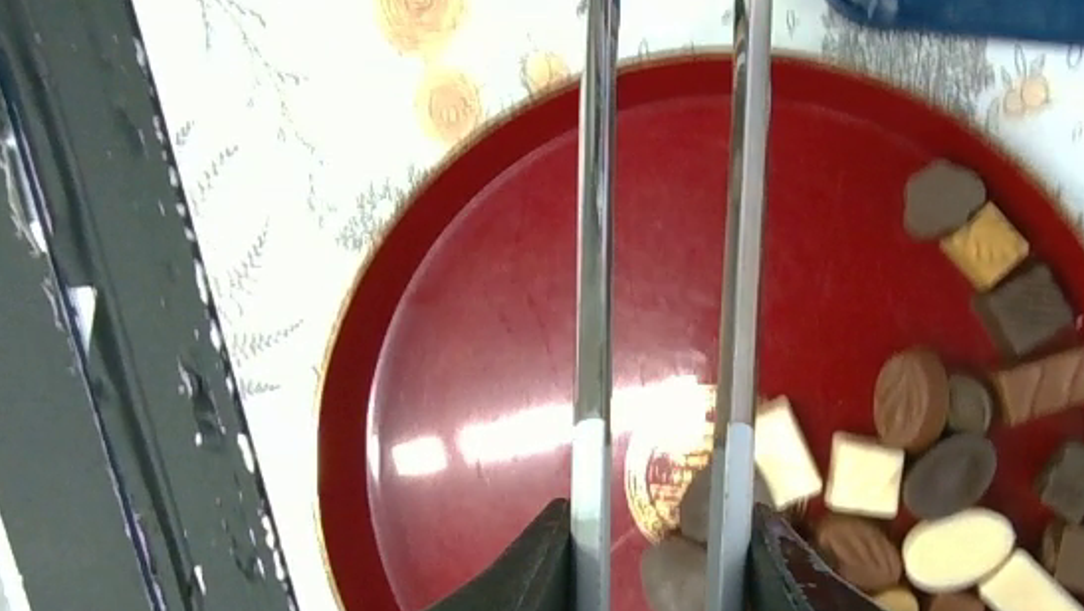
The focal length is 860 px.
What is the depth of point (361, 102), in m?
0.329
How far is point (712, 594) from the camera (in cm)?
12.2
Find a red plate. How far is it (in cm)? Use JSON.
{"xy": [444, 397], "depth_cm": 33.6}
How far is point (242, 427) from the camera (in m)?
0.350
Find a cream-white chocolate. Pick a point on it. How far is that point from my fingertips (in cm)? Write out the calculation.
Where the fingertips would meet: at (661, 522), depth ~ 14.9 cm
Cream-white chocolate: at (958, 546), depth ~ 30.4 cm
Ahead = object depth - fingertip depth = 30.4 - 14.9 = 15.5 cm
Right of the fingertips ~ 10.5 cm
Down from the fingertips ~ 2.8 cm
Distance = sqrt(ahead**2 + right**2 + down**2) = sqrt(15.5**2 + 10.5**2 + 2.8**2) = 18.9 cm
